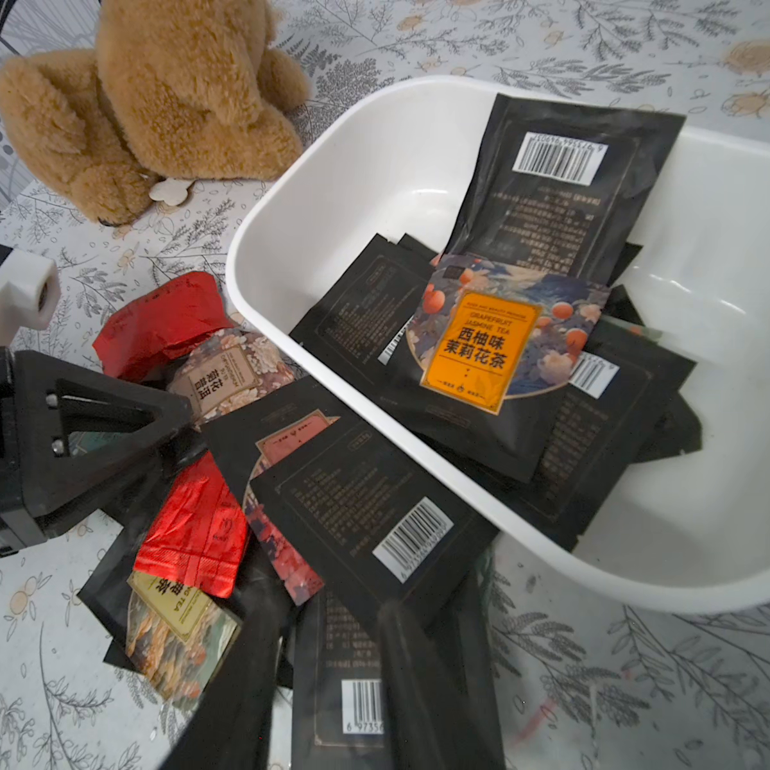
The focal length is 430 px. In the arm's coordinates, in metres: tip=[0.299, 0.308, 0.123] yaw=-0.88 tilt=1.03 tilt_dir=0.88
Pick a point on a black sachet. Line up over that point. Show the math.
Black sachet: pixel (347, 706)
Spot straight below the gripper: (403, 646)
Offset right in the picture ~ -0.020 m
Offset up in the picture ~ -0.020 m
Picture right, in the arm's axes = (cos(yaw), sin(yaw)) = (cos(-0.88), sin(-0.88)) = (0.637, -0.771)
Picture up, in the arm's axes = (-sin(yaw), cos(yaw)) = (0.771, 0.637)
Move = offset right * picture right + offset up * picture up = -0.020 * (0.637, -0.771) + (-0.020) * (0.771, 0.637) = (-0.028, 0.003) m
New position = tip + move = (0.299, 0.308) + (-0.028, 0.003) = (0.271, 0.311) m
Length of the move = sqrt((-0.028)**2 + 0.003**2) = 0.028 m
Lined up already (within 0.02 m)? 0.028 >= 0.02, so no
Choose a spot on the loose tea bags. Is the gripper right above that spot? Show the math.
Loose tea bags: pixel (371, 520)
Spot straight below the gripper: (403, 646)
Offset right in the picture ~ -0.005 m
Offset up in the picture ~ 0.042 m
Picture right, in the arm's axes = (cos(yaw), sin(yaw)) = (cos(-0.88), sin(-0.88)) = (0.637, -0.771)
Picture up, in the arm's axes = (-sin(yaw), cos(yaw)) = (0.771, 0.637)
Move = offset right * picture right + offset up * picture up = -0.005 * (0.637, -0.771) + 0.042 * (0.771, 0.637) = (0.029, 0.031) m
New position = tip + move = (0.299, 0.308) + (0.029, 0.031) = (0.328, 0.339) m
Length of the move = sqrt(0.029**2 + 0.031**2) = 0.042 m
Lined up (within 0.02 m)? 0.042 >= 0.02, so no
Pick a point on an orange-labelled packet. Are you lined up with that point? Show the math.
Orange-labelled packet: pixel (477, 353)
Spot straight below the gripper: (403, 646)
Offset right in the picture ~ 0.047 m
Offset up in the picture ~ 0.105 m
Picture right, in the arm's axes = (cos(yaw), sin(yaw)) = (cos(-0.88), sin(-0.88)) = (0.637, -0.771)
Picture up, in the arm's axes = (-sin(yaw), cos(yaw)) = (0.771, 0.637)
Move = offset right * picture right + offset up * picture up = 0.047 * (0.637, -0.771) + 0.105 * (0.771, 0.637) = (0.111, 0.031) m
New position = tip + move = (0.299, 0.308) + (0.111, 0.031) = (0.410, 0.339) m
Length of the move = sqrt(0.111**2 + 0.031**2) = 0.115 m
Lined up (within 0.02 m)? 0.115 >= 0.02, so no
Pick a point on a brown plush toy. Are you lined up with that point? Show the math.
Brown plush toy: pixel (158, 100)
Spot straight below the gripper: (403, 646)
Offset right in the picture ~ -0.134 m
Offset up in the picture ~ 0.307 m
Picture right, in the arm's axes = (cos(yaw), sin(yaw)) = (cos(-0.88), sin(-0.88)) = (0.637, -0.771)
Picture up, in the arm's axes = (-sin(yaw), cos(yaw)) = (0.771, 0.637)
Move = offset right * picture right + offset up * picture up = -0.134 * (0.637, -0.771) + 0.307 * (0.771, 0.637) = (0.151, 0.299) m
New position = tip + move = (0.299, 0.308) + (0.151, 0.299) = (0.450, 0.607) m
Length of the move = sqrt(0.151**2 + 0.299**2) = 0.335 m
Lined up (within 0.02 m)? 0.335 >= 0.02, so no
